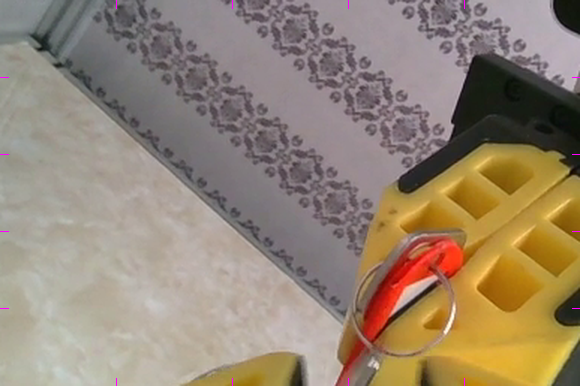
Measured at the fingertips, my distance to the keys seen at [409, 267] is 23 millimeters.
